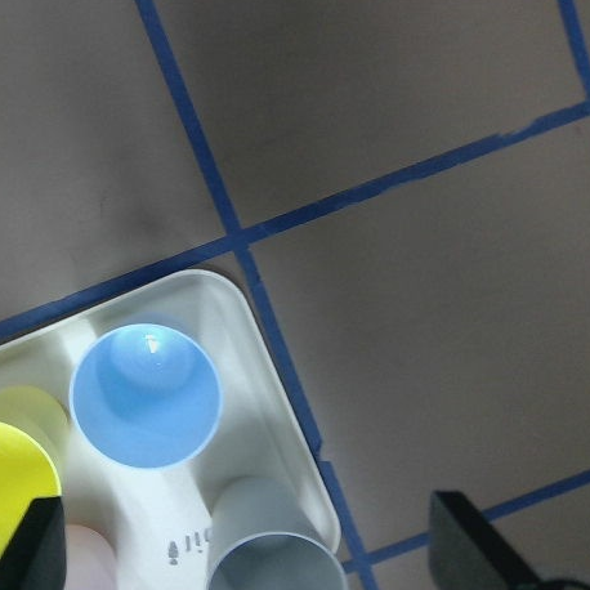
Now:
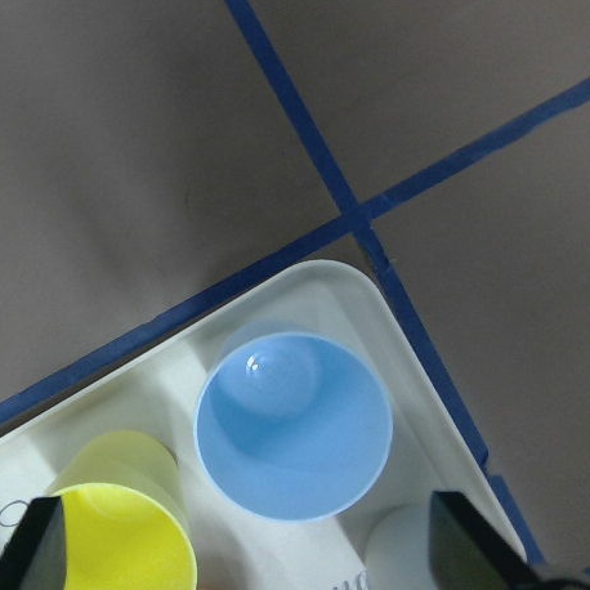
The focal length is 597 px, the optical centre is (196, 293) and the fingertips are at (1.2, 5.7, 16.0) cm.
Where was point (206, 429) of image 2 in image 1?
[85, 391]
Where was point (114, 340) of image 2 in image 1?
[28, 311]
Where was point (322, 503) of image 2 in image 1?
[165, 458]
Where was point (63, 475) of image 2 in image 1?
out of view
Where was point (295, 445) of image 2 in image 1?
[161, 413]
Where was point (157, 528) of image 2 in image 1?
[40, 466]
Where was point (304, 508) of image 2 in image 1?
[151, 461]
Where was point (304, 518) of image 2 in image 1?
[149, 468]
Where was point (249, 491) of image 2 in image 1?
[111, 443]
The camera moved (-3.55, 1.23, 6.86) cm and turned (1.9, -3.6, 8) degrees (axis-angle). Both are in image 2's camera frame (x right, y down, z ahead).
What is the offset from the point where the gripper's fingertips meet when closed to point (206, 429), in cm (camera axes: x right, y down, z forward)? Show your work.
Match in image 1: (85, 391)
Lens distortion: small
With the camera's turn undone = (85, 391) rotated by (-1.9, 3.6, -8) degrees = (139, 422)
Shift in x = 139 - 206 = -67 px
Pixels from centre = 139 - 196 = -57 px
Depth = (focal length * move right - pixels from centre * move ahead) / shift = (597 * (-3.55) - (-57) * 6.86) / (-67) = (-2119.35 - (-391.02)) / (-67) = -1728.33 / (-67) = 25.8 cm
Right of the camera = (x - centre x) * depth / focal length = (206 - 196) * 25.8 / 597 = 0.4 cm
Down from the camera = (y - centre y) * depth / focal length = (429 - 293) * 25.8 / 597 = 5.9 cm
From the fingertips = (right, down, depth) - fingertips = (0.4, 5.9, 25.8) - (1.2, 5.7, 16.0) = (-0.8, 0.2, 9.8) cm
Between the fingers? no
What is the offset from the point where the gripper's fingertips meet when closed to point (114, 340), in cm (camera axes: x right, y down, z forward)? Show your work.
Match in image 1: (28, 311)
Lens distortion: small
With the camera's turn undone = (28, 311) rotated by (-1.9, 3.6, -8) degrees = (73, 351)
Shift in x = 73 - 114 = -41 px
Pixels from centre = 73 - 196 = -123 px
Depth = (focal length * move right - pixels from centre * move ahead) / shift = (597 * (-3.55) - (-123) * 6.86) / (-41) = (-2119.35 - (-843.78)) / (-41) = -1275.57 / (-41) = 31.1 cm
Right of the camera = (x - centre x) * depth / focal length = (114 - 196) * 31.1 / 597 = -4.3 cm
Down from the camera = (y - centre y) * depth / focal length = (340 - 293) * 31.1 / 597 = 2.4 cm
From the fingertips = (right, down, depth) - fingertips = (-4.3, 2.4, 31.1) - (1.2, 5.7, 16.0) = (-5.5, -3.3, 15.1) cm
Between the fingers? no
